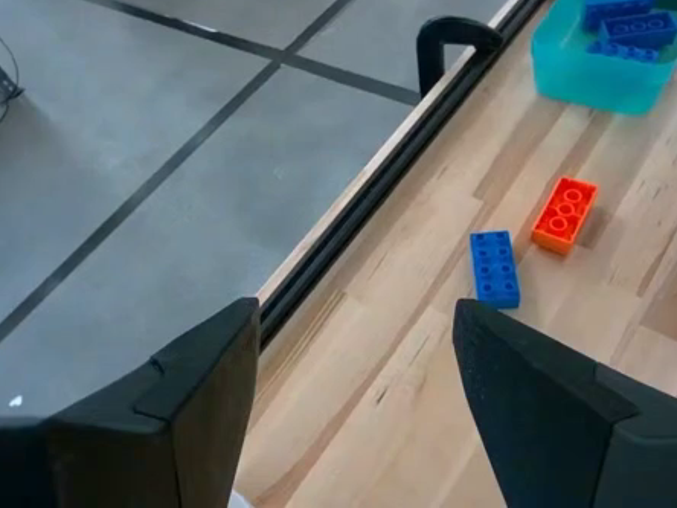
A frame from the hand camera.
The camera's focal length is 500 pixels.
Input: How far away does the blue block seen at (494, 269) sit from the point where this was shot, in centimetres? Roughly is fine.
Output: 39 centimetres
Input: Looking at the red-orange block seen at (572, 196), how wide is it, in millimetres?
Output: 32 millimetres
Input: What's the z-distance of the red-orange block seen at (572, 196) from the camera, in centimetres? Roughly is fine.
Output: 41 centimetres
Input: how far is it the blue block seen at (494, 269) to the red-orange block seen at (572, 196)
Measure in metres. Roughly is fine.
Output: 0.10 metres
